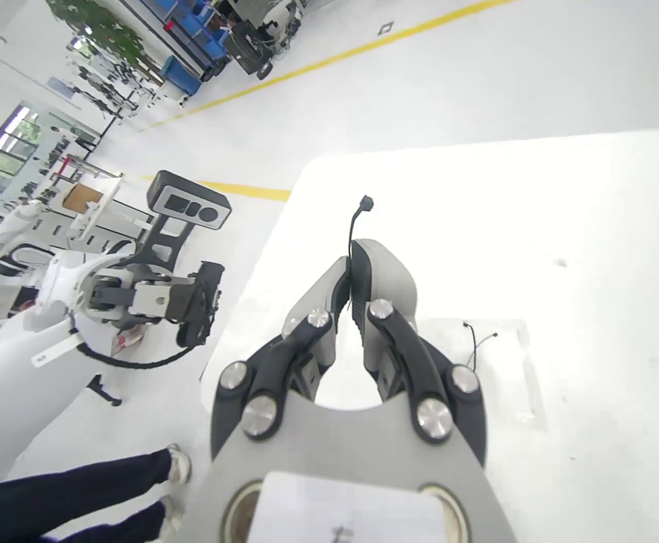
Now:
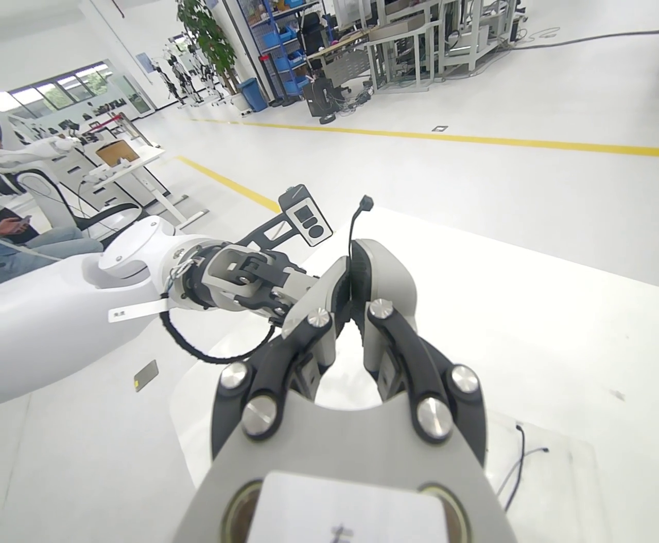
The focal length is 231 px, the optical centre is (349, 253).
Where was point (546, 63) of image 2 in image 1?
out of view
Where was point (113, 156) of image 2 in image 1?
[80, 203]
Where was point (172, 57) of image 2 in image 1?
[81, 69]
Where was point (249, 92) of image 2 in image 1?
[174, 75]
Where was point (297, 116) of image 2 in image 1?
[234, 81]
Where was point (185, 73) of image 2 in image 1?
[104, 83]
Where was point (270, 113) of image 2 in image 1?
[206, 90]
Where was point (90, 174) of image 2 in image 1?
[71, 228]
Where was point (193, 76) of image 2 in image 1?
[114, 82]
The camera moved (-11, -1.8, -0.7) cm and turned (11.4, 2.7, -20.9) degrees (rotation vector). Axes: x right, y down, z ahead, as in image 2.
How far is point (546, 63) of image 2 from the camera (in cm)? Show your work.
Same point in image 1: out of view, so can't triangulate
Estimated depth: about 262.9 cm
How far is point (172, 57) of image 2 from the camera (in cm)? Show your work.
Same point in image 1: (81, 69)
Lens distortion: small
Corrected for the turn = (81, 69) rotated by (-11.4, -2.7, 20.9) degrees = (168, 56)
Parallax in x = 168 - 172 = -4 px, too small to triangulate
Estimated depth: about 512.5 cm
